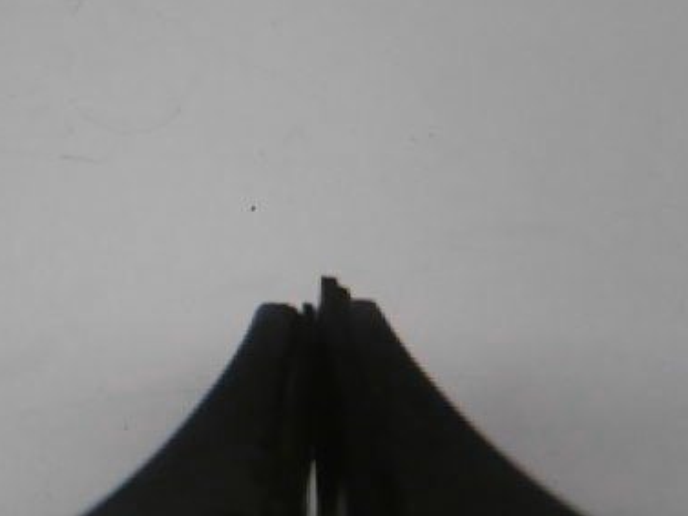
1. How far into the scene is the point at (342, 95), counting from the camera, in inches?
approx. 13.0in
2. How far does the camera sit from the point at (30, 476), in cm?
approx. 30.7cm
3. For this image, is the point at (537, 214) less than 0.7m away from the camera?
yep
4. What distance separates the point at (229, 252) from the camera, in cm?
approx. 32.1cm
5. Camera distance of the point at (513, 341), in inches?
approx. 12.7in
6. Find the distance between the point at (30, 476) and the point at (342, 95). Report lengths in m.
approx. 0.171m
